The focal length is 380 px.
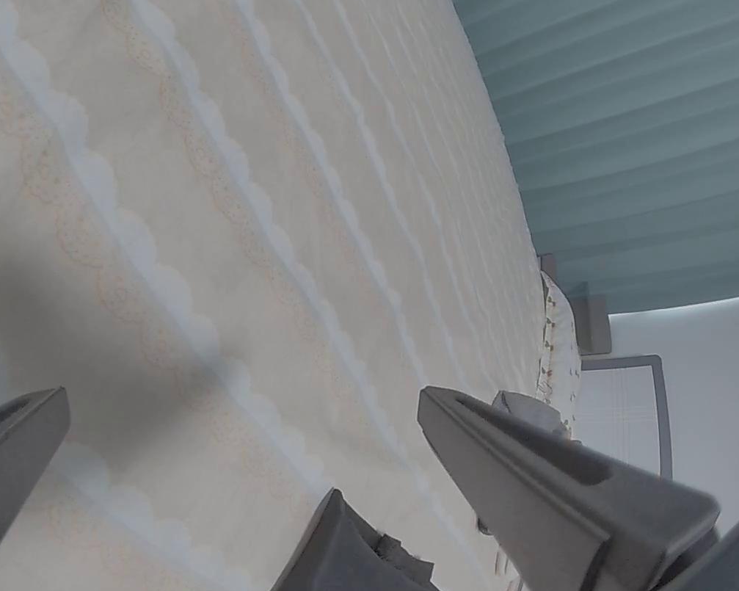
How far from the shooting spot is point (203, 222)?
6.57 inches

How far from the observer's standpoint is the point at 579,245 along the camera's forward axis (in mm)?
1688

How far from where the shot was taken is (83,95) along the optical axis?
0.11 metres

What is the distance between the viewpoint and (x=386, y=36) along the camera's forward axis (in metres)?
0.40

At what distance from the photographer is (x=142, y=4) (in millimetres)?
127

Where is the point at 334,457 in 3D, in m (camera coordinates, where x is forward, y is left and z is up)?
(0.256, 0.019, -0.109)

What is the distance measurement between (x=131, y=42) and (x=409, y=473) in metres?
0.40

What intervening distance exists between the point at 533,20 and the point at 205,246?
1514 mm

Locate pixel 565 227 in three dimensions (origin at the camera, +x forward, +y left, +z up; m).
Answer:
(1.650, -0.863, 0.258)

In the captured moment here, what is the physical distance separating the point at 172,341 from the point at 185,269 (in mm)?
33

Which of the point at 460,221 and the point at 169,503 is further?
the point at 460,221

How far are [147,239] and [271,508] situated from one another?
16.3 centimetres

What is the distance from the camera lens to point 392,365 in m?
0.33

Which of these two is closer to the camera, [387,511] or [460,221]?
[387,511]

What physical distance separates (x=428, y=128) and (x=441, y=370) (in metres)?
0.29

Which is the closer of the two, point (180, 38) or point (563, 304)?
point (180, 38)

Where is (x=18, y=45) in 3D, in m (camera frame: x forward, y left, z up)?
(0.081, 0.127, 0.092)

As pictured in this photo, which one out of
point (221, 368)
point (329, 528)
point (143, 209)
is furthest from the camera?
point (329, 528)

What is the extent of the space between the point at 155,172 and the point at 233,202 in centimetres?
4.8

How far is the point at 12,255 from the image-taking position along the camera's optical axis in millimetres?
91

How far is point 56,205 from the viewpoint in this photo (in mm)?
104

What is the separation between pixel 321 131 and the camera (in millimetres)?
259

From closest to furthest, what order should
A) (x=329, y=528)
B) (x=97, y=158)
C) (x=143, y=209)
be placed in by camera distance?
(x=97, y=158), (x=143, y=209), (x=329, y=528)
